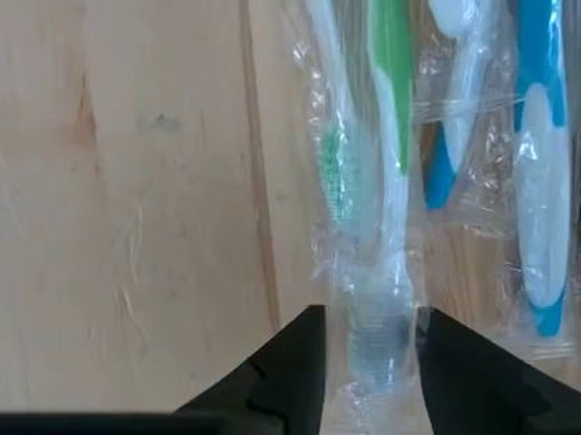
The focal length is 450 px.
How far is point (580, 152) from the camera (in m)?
0.119
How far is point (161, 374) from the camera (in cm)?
12.6
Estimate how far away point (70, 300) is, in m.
0.121
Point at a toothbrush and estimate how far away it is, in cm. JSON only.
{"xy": [543, 144], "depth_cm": 11.4}
